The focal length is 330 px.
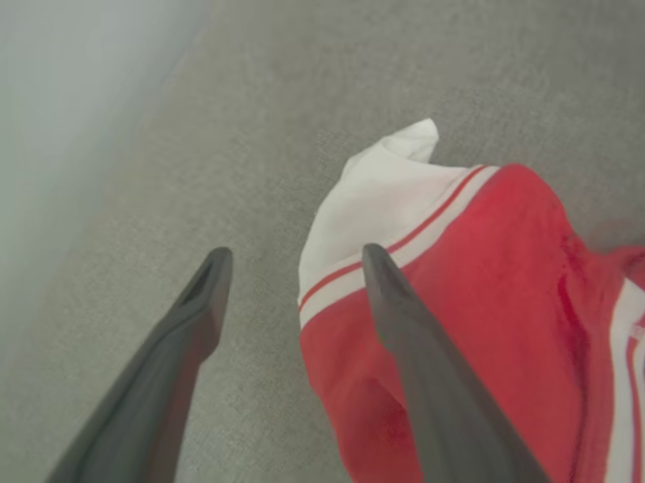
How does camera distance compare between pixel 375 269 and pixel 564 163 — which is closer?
pixel 375 269

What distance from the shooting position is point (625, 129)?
0.181 m

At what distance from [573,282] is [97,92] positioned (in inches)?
16.60

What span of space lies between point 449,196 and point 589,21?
0.164 m

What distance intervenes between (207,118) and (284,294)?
141 millimetres

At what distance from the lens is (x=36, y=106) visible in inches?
11.13

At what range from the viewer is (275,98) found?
0.223 m

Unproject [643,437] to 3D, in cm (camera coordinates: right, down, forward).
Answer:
(10.9, 6.7, 10.8)

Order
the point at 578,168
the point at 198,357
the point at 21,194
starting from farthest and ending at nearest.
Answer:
the point at 21,194 > the point at 578,168 > the point at 198,357

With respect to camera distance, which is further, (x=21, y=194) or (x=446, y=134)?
(x=21, y=194)

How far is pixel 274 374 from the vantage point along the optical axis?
0.196 meters

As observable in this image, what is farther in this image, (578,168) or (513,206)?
(578,168)

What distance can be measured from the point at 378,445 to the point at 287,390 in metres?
0.087

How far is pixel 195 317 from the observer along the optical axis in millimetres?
77

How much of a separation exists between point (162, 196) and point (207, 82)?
0.093m

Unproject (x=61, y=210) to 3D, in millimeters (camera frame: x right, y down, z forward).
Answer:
(-297, -35, 358)

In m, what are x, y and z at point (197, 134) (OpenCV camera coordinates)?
(-0.092, -0.079, 0.235)

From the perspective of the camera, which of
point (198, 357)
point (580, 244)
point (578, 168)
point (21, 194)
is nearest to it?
point (198, 357)

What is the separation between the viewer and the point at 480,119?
19.3 cm

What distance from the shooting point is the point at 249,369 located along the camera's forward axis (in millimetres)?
200

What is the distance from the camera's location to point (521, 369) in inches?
4.75

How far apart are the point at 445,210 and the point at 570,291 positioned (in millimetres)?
56

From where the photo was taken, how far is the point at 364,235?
6.17 inches
